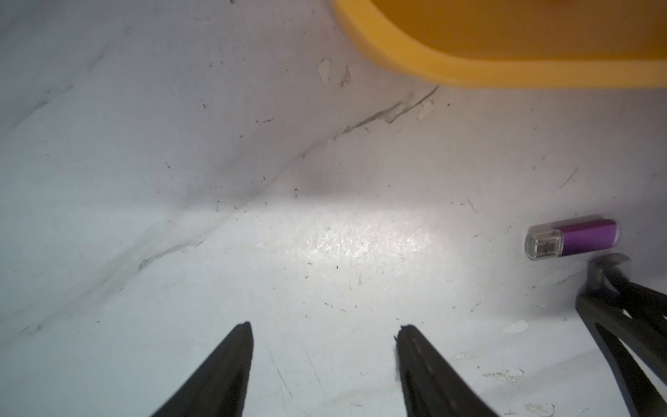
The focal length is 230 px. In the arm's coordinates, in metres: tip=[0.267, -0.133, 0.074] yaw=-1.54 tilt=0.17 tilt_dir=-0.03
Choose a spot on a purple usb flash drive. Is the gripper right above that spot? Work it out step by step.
Purple usb flash drive: at (596, 235)
Spot straight below the gripper: (328, 260)
Gap right in the image ≈ 0.160 m
Gap up in the image ≈ 0.018 m
Image right, in the arm's axes = (cos(yaw), sin(yaw)) = (cos(-1.54), sin(-1.54)) = (0.031, -1.000)
Image up, in the arm's axes = (-sin(yaw), cos(yaw)) = (1.000, 0.031)
Move = gap right × image right + gap up × image up = 0.160 × (0.031, -1.000) + 0.018 × (1.000, 0.031) = (0.023, -0.159) m
New position = tip + move = (0.267, -0.133) + (0.023, -0.159) = (0.290, -0.292) m
Length of the move = √(0.023² + (-0.159)²) = 0.161 m
Lined up (within 0.02 m)? 0.161 ≥ 0.02, so no
